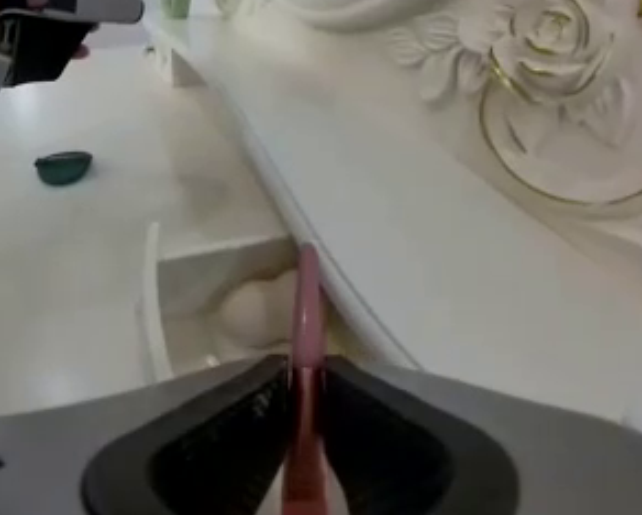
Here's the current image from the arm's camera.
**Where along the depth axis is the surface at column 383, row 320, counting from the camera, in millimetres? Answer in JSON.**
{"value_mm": 118}

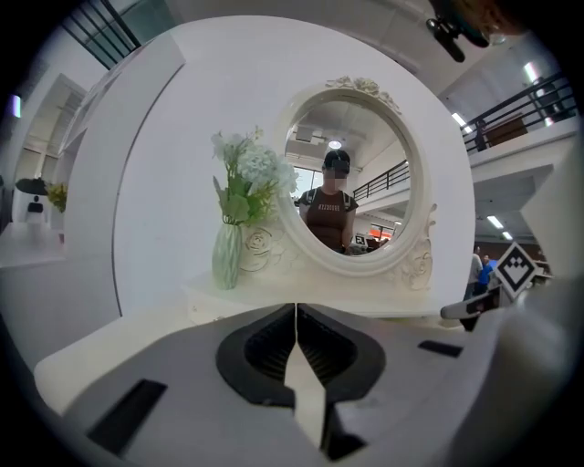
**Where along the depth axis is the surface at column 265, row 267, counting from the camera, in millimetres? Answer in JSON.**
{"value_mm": 334}

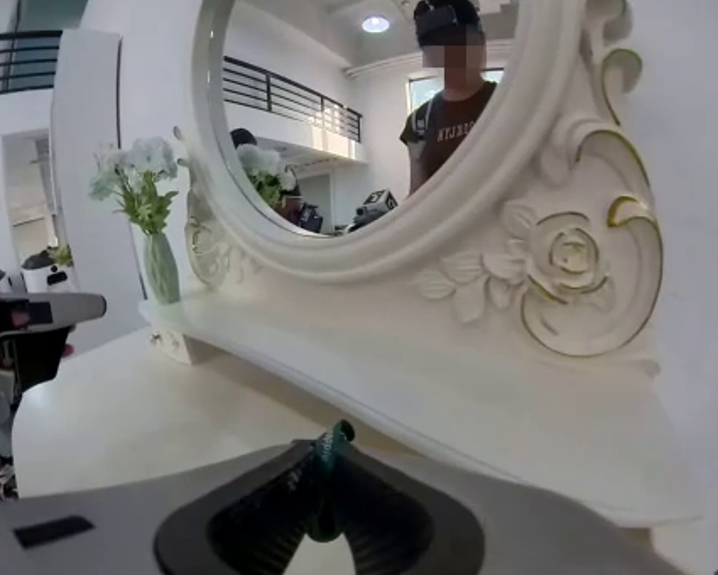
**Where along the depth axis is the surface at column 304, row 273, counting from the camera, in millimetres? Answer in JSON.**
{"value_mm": 298}

